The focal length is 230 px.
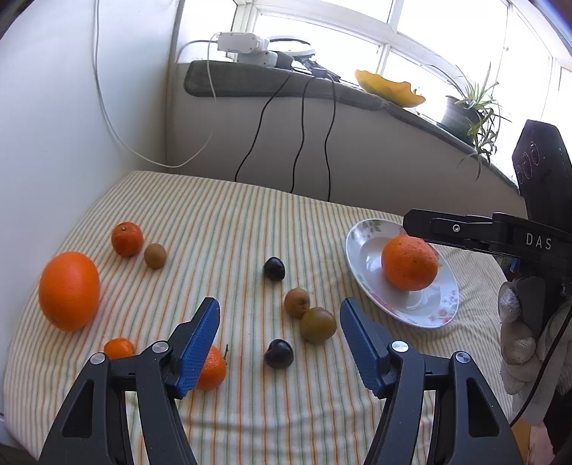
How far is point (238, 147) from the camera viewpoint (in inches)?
18.20

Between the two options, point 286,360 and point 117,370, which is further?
point 286,360

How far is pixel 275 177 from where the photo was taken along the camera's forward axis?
0.507 metres

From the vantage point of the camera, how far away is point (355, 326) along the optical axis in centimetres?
8.8

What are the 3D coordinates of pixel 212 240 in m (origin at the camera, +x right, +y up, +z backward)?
(-0.087, -0.009, -0.262)

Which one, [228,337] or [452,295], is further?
[452,295]

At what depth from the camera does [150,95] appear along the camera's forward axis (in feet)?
1.091

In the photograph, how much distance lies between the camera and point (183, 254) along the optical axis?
23.5cm

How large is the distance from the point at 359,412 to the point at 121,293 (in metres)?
0.245

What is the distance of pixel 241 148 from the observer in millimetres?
464

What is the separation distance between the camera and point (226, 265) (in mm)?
241

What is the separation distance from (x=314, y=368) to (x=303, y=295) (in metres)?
0.067

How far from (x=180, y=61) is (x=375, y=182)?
1.770 feet

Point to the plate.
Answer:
(363, 269)

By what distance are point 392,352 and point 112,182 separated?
421 millimetres

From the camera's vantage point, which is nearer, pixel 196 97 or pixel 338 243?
pixel 338 243

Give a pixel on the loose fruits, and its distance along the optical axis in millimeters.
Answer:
(318, 325), 182 millimeters

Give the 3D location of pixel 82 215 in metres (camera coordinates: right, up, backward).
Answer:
(-0.293, 0.028, -0.235)

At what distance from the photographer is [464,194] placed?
538mm
